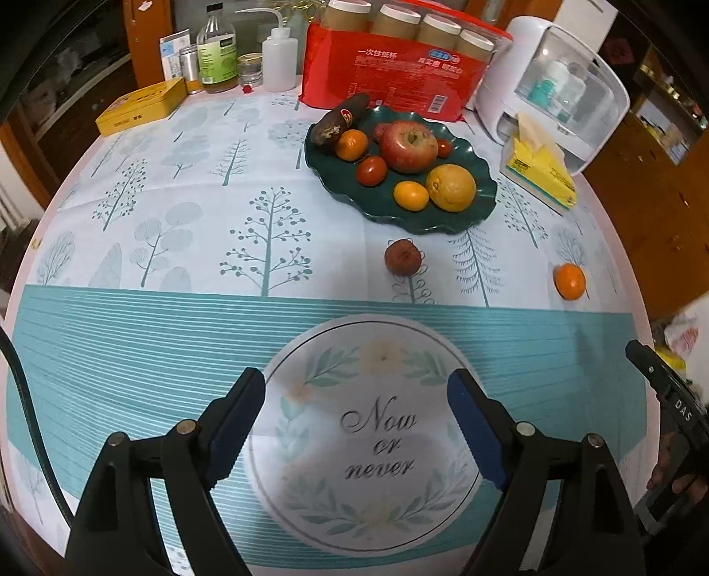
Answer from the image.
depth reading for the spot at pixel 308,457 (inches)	6.8
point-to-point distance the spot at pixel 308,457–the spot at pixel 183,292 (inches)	6.8
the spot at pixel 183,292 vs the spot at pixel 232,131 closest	spot at pixel 183,292
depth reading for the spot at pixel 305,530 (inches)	5.8
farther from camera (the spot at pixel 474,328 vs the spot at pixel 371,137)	spot at pixel 371,137
